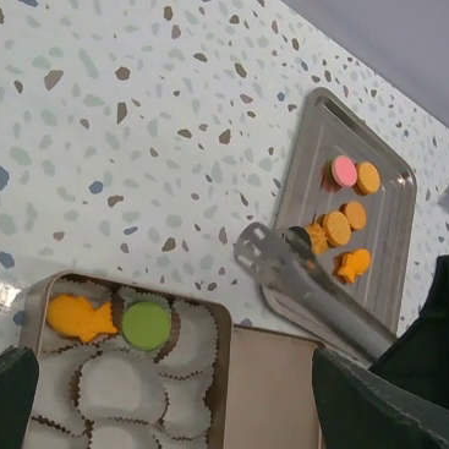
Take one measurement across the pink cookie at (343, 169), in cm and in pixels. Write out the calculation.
True size: about 4.5 cm
Endpoints: (343, 155), (343, 186)
Size in pixels = 186 - 155 = 31 px
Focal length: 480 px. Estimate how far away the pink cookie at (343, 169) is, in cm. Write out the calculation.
Distance from the camera = focal length * true size / size in pixels = 480 * 4.5 / 31 = 69.7 cm
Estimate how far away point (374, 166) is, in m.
0.72
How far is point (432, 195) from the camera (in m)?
0.83
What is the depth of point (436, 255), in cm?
80.4
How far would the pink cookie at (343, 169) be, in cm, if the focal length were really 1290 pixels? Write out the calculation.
Distance from the camera = focal length * true size / size in pixels = 1290 * 4.5 / 31 = 187.3 cm
